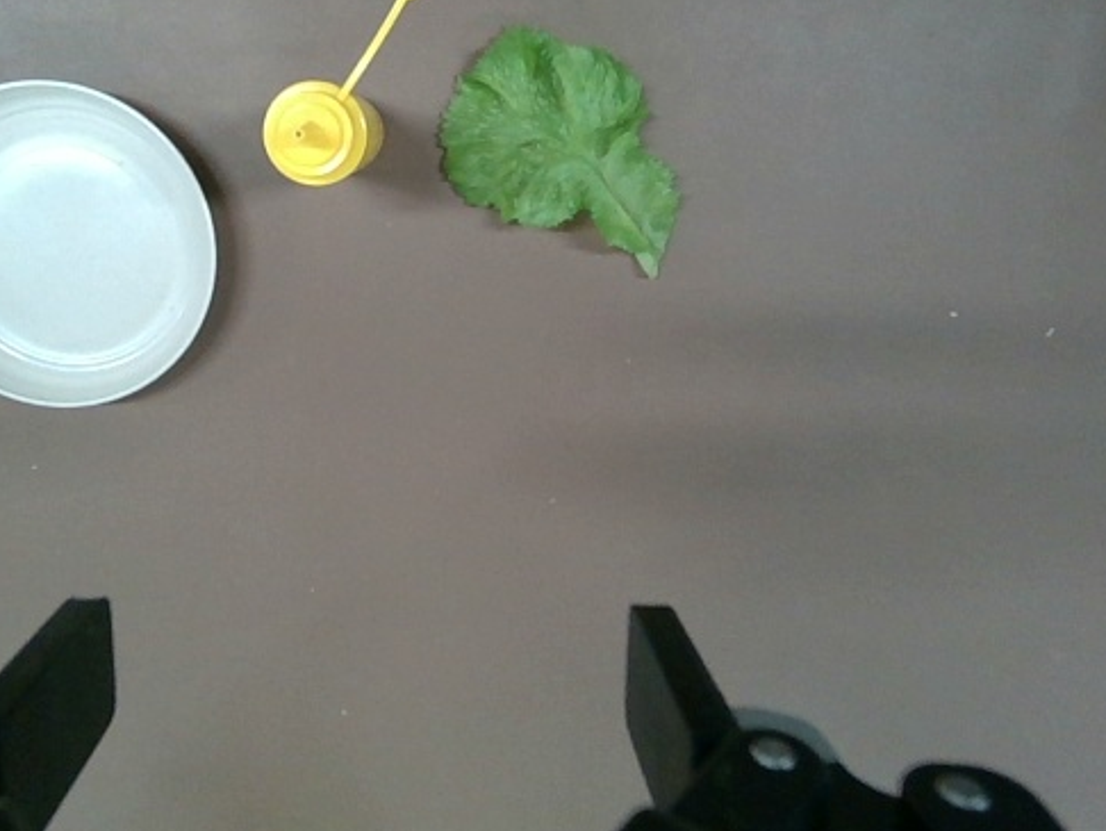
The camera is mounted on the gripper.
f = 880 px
### Determine whether the lettuce leaf is wider than 30 cm. Return a boolean.
False

### The lettuce leaf and the yellow squeeze bottle: which of them is farther from the lens?
The lettuce leaf.

